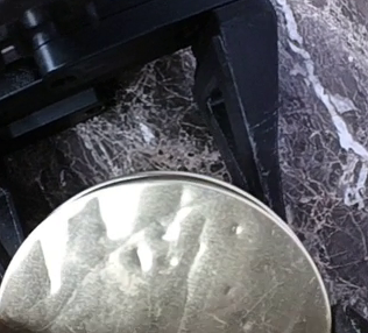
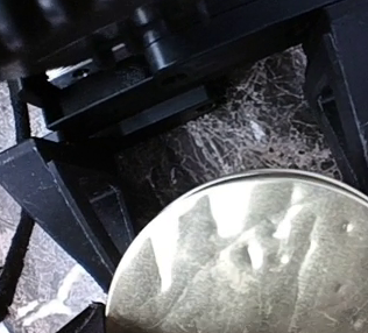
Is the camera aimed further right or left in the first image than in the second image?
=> right
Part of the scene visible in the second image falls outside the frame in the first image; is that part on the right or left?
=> left
